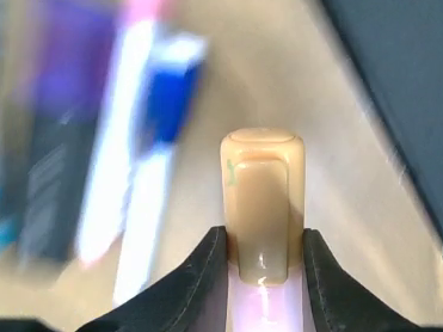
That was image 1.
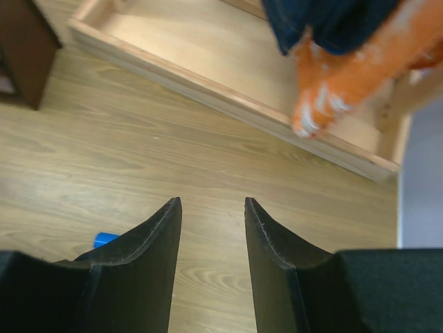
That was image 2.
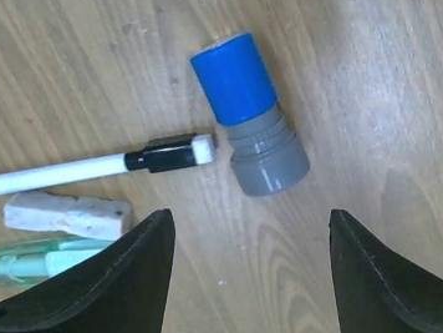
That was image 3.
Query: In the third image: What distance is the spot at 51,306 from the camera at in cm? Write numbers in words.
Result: eight centimetres
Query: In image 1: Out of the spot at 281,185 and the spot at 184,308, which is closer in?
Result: the spot at 184,308
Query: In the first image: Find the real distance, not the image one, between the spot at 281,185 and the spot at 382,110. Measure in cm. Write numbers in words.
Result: seven centimetres
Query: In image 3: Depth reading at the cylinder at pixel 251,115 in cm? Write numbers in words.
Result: nineteen centimetres
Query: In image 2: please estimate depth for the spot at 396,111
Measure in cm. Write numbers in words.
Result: forty-five centimetres
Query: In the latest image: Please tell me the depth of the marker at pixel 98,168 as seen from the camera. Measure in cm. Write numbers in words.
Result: twenty-three centimetres
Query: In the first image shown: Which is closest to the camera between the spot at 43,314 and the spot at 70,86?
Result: the spot at 70,86
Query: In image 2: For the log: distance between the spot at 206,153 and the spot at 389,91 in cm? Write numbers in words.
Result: thirty-eight centimetres
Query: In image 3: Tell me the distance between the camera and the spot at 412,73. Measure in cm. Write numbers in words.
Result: twenty-one centimetres
